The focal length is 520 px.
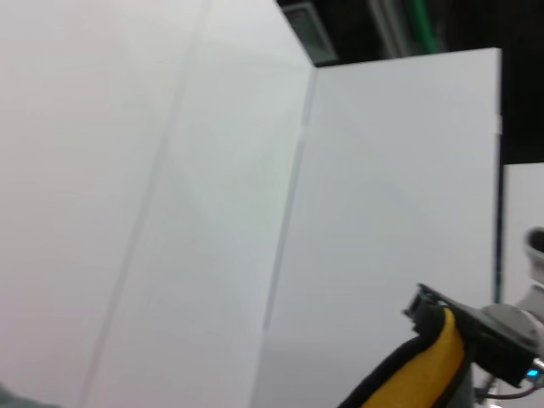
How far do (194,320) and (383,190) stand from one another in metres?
0.467

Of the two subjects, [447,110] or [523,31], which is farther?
[523,31]

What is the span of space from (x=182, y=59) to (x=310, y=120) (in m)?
0.452

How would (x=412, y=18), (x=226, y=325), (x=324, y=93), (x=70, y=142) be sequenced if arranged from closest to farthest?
(x=70, y=142) < (x=226, y=325) < (x=324, y=93) < (x=412, y=18)

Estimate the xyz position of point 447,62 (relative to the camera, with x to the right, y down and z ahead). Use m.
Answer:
(0.382, -0.304, 1.103)

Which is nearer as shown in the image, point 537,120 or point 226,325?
point 226,325

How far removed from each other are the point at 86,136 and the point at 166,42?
211mm

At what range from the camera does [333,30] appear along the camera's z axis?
2.949 meters

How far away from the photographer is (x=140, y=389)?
2.294 ft

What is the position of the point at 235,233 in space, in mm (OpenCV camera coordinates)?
(-55, 48, 905)

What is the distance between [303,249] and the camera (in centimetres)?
104.9

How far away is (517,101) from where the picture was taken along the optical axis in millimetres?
3142

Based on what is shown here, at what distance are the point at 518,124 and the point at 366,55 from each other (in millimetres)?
1074

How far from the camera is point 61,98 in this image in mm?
597

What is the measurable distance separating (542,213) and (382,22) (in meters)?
1.639

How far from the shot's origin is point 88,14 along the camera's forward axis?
628 mm

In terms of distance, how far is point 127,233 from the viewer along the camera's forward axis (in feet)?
2.255

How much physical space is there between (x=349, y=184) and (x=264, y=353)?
0.380m

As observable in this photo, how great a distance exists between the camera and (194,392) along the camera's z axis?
2.624 ft

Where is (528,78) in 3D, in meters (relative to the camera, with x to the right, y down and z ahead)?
(1.504, -0.734, 3.004)

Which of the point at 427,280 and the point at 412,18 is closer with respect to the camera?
the point at 427,280

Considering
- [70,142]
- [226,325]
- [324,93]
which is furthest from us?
[324,93]

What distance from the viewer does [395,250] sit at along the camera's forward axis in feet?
3.207
